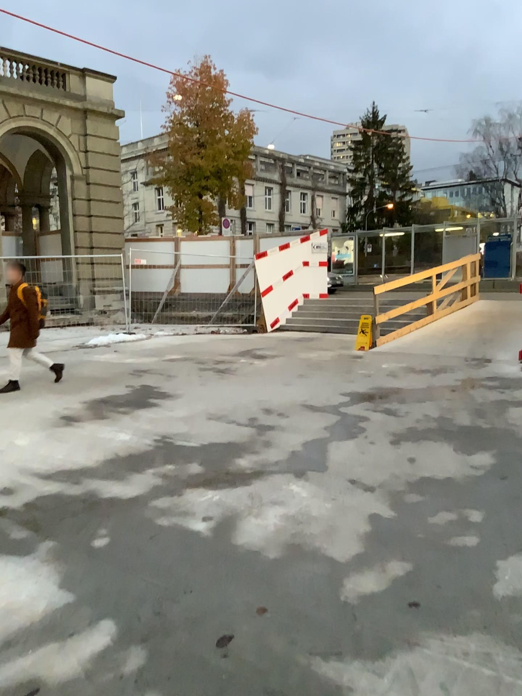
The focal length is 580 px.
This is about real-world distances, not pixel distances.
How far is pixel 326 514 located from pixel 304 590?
0.83 metres

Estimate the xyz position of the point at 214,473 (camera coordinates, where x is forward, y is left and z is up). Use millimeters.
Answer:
(4180, 326, -960)

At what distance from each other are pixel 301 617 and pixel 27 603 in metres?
1.24

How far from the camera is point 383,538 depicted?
3066 millimetres

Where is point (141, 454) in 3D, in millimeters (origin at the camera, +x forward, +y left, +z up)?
(4656, 955, -916)

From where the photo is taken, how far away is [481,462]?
13.5 feet

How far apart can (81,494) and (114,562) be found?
1.03 m

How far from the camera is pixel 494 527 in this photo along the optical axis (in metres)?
3.14

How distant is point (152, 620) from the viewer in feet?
8.00

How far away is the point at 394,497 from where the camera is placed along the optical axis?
3598 mm

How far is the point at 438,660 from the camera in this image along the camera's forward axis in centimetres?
211

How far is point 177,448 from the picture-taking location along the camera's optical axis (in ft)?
15.7

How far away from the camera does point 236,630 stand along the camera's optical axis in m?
2.34

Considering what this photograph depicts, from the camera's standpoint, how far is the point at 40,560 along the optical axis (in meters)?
2.99

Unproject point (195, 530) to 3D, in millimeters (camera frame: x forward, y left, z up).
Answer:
(3254, 361, -1069)
